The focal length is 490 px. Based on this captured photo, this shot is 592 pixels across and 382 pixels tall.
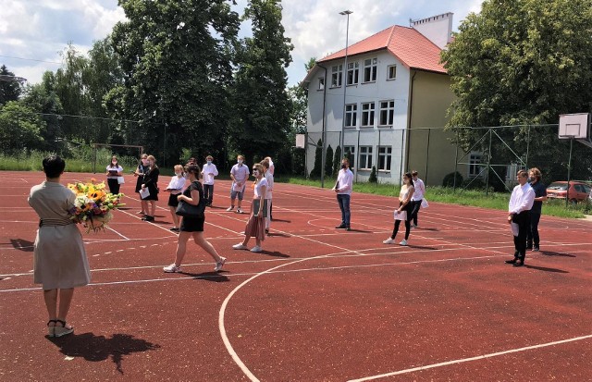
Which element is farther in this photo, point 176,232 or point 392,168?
point 392,168

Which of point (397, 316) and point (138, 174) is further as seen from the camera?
point (138, 174)

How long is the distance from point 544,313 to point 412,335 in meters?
2.29

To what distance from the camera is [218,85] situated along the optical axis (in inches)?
1708

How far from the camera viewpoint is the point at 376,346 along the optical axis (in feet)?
16.6

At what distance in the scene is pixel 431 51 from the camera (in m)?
41.3

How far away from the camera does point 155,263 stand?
27.7ft

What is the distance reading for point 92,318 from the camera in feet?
18.2

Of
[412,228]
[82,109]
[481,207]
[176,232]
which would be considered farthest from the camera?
[82,109]

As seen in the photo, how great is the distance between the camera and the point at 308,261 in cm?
920

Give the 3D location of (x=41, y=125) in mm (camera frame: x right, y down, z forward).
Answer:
(-19119, -4927, 37031)

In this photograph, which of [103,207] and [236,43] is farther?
[236,43]

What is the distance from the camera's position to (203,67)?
41.2m

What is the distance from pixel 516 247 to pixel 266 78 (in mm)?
36832

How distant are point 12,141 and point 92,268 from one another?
1283 inches

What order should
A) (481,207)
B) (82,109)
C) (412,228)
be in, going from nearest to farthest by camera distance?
1. (412,228)
2. (481,207)
3. (82,109)

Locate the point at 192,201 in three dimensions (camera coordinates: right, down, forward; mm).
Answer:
(-1602, 158, 7668)

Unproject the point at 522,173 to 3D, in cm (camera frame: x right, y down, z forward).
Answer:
(445, -35, 972)

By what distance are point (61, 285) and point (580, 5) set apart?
33.6 metres

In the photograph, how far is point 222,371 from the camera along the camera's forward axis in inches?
170

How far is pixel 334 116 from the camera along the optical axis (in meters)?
43.3

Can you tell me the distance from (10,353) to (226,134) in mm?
40102

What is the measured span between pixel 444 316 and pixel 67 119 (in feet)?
132
